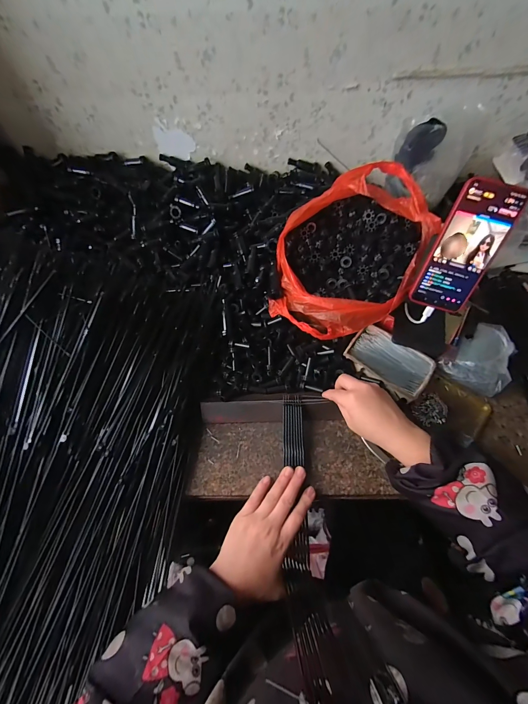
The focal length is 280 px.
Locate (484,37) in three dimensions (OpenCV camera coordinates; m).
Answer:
(0.365, -0.520, 0.457)

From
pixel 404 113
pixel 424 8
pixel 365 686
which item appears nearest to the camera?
pixel 365 686

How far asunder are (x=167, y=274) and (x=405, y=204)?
425 mm

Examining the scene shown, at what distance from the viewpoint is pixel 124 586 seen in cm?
32.1

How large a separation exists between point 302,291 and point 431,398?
262mm

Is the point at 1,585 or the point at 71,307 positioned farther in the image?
the point at 71,307

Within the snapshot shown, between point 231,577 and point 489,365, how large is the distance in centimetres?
46.5

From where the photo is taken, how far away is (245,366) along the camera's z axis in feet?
1.510

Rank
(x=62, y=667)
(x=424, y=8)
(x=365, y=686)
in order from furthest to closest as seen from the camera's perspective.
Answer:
(x=424, y=8)
(x=62, y=667)
(x=365, y=686)

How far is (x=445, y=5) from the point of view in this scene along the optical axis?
1.408ft

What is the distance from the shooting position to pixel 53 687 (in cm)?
28.7

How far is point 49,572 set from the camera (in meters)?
0.316

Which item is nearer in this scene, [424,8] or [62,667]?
[62,667]

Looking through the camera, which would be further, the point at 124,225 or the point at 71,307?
the point at 124,225

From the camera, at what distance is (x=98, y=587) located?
12.58 inches

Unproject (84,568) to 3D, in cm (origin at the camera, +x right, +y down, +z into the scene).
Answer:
(-21.0, 25.3, 32.3)

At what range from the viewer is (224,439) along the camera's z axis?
0.423 metres

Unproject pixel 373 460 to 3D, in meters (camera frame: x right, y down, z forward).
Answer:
(0.159, 0.159, 0.404)

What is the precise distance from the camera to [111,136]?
581 millimetres

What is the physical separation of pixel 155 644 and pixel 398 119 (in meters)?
0.882

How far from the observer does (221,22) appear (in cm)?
44.4

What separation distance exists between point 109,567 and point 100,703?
112 mm

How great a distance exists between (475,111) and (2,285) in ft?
2.598
